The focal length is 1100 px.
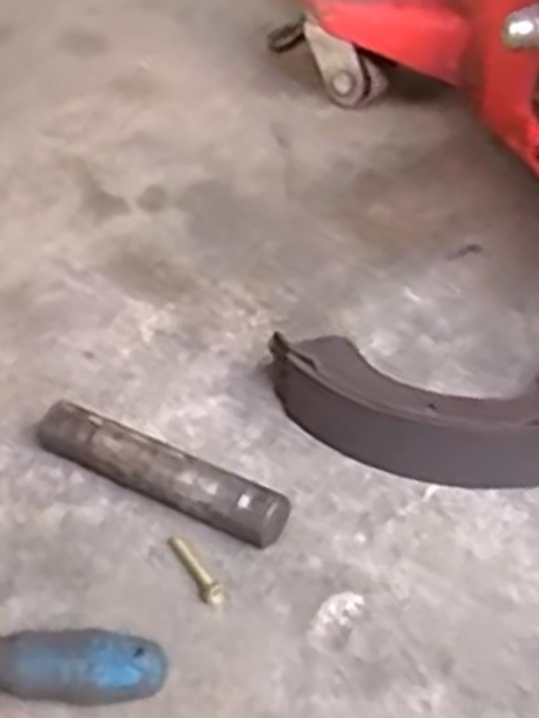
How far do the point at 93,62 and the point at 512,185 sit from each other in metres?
0.321

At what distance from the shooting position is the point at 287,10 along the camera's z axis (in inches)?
33.71

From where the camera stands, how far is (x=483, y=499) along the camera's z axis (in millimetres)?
505

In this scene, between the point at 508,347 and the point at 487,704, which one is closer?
the point at 487,704

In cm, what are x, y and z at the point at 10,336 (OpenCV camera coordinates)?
(-14.0, -1.2, 59.8)

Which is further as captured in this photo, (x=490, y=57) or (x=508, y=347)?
(x=490, y=57)

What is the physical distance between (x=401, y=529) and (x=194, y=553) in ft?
0.306

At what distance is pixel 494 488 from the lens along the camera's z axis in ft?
1.659

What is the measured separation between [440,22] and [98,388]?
0.327 metres

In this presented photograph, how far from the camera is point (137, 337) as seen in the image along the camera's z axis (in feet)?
1.947

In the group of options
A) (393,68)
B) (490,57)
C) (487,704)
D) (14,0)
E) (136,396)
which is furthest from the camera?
(14,0)

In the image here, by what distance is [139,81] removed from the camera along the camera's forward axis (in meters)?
0.801

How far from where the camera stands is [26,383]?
0.571m

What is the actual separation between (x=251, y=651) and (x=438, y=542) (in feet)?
0.330

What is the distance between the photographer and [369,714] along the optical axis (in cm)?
42.2

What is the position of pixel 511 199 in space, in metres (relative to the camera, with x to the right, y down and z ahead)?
(0.148, -0.096, 0.689)

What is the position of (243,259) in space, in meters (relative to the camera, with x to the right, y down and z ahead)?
(-0.015, -0.057, 0.642)

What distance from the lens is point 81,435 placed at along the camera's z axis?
20.13 inches

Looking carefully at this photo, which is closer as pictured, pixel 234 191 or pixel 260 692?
pixel 260 692

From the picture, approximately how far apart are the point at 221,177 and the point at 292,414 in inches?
8.68

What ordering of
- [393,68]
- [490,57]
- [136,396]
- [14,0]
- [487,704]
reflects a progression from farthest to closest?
[14,0] > [393,68] > [490,57] > [136,396] > [487,704]

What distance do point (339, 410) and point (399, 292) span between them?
130 mm

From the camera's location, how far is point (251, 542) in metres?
0.482
